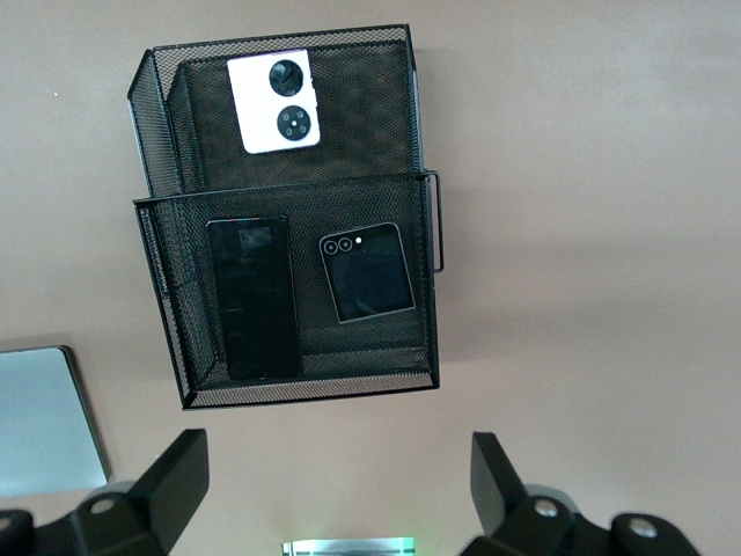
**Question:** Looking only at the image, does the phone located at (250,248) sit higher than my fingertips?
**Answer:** Yes

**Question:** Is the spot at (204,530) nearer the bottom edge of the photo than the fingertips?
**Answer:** Yes

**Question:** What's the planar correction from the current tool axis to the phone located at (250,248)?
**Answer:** Left 3.8 in, then up 2.4 in

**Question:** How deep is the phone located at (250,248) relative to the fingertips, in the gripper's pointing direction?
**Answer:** 9.7 in

